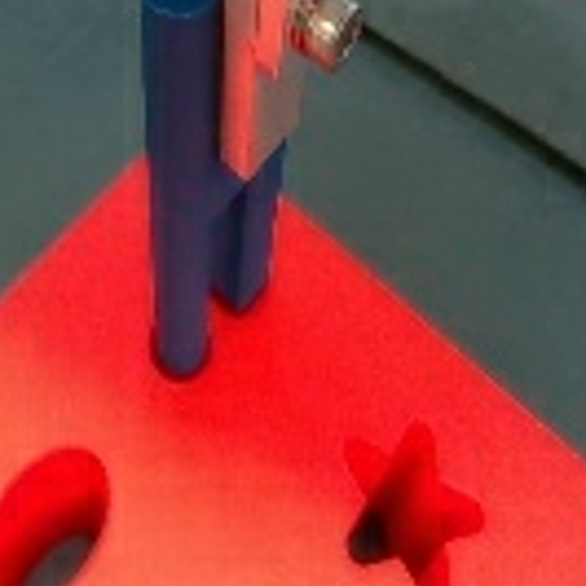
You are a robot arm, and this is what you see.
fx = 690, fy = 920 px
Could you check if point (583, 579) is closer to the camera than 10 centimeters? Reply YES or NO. NO.
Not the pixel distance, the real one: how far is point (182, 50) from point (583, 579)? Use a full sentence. The actual distance between point (182, 50) and point (583, 579) is close to 14.5 centimeters.
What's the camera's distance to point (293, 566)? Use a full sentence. Along the camera's viewing axis, point (293, 566) is 17.7 centimeters out.
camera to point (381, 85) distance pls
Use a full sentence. Measured from the camera, point (381, 85) is 33.7 centimeters away.
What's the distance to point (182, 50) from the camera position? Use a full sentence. Point (182, 50) is at a depth of 11.9 centimeters.
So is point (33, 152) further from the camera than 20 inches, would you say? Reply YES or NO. NO.
